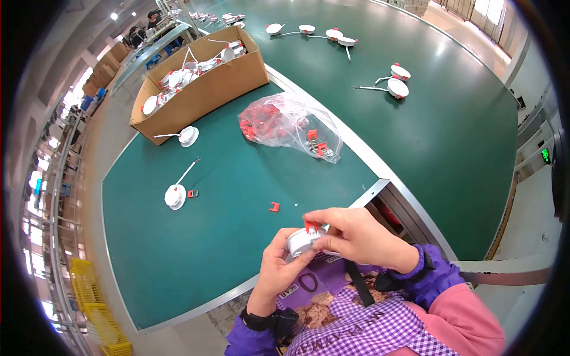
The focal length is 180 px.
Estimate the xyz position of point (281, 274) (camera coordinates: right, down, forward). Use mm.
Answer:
(-11, 148, 242)

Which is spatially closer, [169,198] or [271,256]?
[271,256]

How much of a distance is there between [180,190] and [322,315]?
45.1cm

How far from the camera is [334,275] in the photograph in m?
0.357

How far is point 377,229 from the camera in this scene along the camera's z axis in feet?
0.652

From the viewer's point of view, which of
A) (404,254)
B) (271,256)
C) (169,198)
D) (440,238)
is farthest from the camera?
(169,198)

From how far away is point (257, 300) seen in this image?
0.796 feet

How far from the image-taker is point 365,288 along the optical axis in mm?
290

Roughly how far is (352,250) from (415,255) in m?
0.112

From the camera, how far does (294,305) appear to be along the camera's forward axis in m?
0.345

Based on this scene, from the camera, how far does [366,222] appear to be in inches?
7.94

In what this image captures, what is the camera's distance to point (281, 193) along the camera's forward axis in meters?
0.392

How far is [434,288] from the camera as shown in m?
0.188

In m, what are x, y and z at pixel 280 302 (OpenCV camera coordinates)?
(-0.022, 0.311, 0.368)

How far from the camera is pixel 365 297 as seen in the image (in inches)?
10.66

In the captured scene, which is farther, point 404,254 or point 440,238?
point 440,238

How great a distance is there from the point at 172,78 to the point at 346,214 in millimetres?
767

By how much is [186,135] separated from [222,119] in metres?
0.125

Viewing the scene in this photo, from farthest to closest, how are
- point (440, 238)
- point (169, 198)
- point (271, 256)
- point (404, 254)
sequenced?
point (169, 198)
point (440, 238)
point (271, 256)
point (404, 254)

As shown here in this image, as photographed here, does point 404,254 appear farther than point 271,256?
No

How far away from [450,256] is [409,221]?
0.515 feet

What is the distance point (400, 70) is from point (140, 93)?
943 mm

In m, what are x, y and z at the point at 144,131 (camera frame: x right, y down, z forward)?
(-0.456, -0.137, 0.429)
